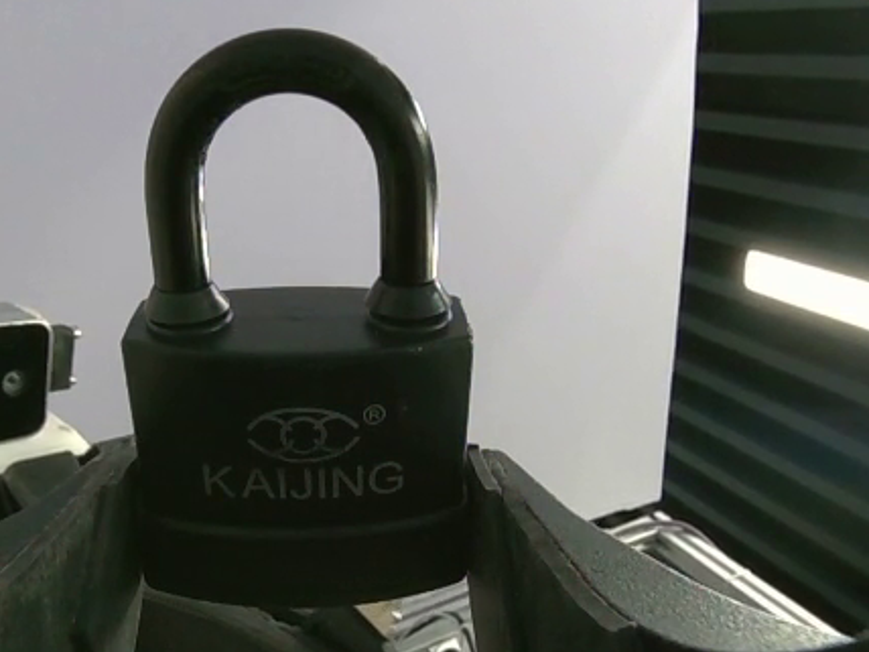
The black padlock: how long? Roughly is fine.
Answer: 0.09 m.
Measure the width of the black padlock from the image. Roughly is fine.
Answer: 0.05 m.
